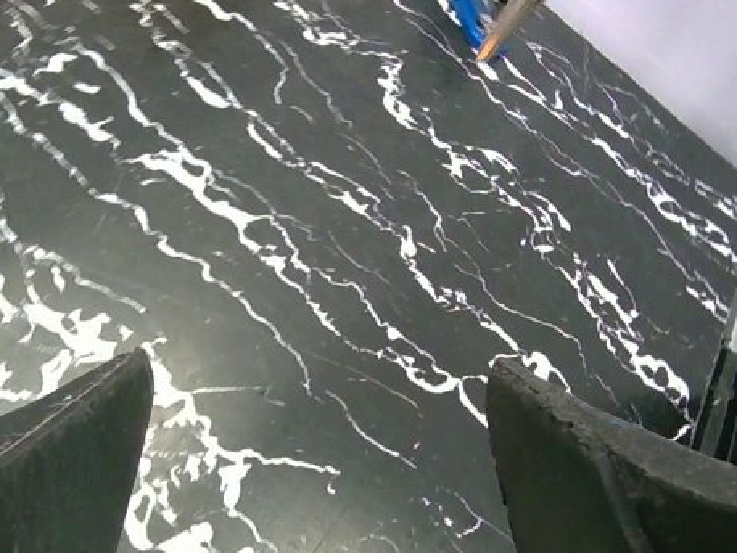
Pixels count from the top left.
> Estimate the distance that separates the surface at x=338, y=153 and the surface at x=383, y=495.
19.3cm.
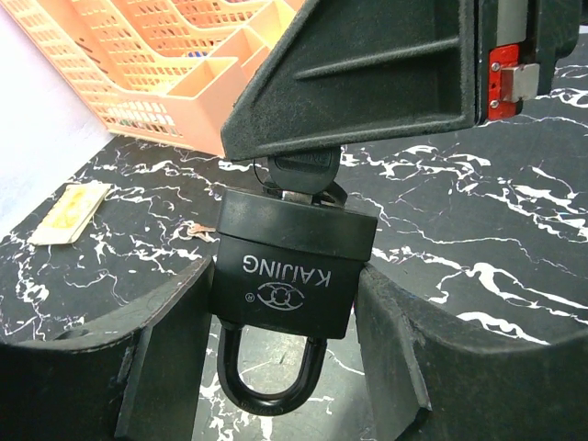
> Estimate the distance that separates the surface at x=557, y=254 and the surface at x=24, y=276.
55.7cm.
